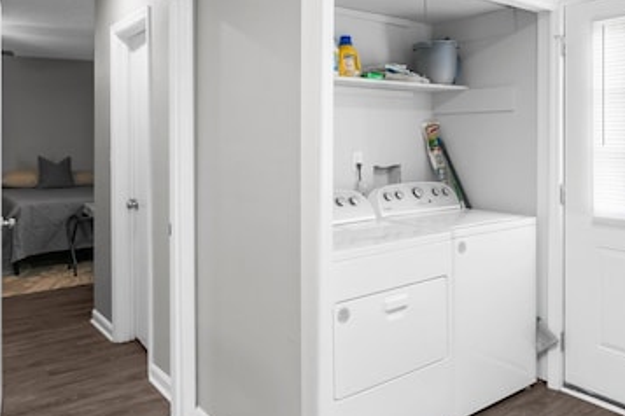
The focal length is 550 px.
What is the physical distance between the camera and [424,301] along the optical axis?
7.82 feet

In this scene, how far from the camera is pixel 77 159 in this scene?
793 cm

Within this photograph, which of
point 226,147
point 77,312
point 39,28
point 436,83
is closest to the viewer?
point 226,147

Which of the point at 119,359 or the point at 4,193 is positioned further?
the point at 4,193

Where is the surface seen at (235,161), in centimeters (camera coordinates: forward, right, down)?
(227, -31, -20)

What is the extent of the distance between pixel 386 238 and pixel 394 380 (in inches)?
22.4

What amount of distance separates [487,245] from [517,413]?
0.82 m

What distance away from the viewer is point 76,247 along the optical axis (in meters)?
6.05

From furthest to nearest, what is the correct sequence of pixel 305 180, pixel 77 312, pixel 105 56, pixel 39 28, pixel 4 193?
pixel 4 193 > pixel 39 28 > pixel 77 312 > pixel 105 56 > pixel 305 180

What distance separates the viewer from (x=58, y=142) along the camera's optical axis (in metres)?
7.77

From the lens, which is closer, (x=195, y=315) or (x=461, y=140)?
(x=195, y=315)

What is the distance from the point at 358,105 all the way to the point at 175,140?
1044mm

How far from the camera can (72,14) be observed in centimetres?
461

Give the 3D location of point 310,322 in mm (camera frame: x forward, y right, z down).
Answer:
(1998, -4, 392)

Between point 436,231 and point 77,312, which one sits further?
point 77,312

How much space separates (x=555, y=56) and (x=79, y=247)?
16.8 feet

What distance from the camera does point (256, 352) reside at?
222cm

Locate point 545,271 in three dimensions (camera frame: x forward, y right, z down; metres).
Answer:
(2.94, 1.22, 0.33)

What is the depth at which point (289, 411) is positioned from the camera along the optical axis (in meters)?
2.07

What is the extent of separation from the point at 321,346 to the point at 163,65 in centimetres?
170

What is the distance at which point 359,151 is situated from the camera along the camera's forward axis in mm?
3076

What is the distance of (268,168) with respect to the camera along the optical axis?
6.77 ft

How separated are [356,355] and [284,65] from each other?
3.67 ft
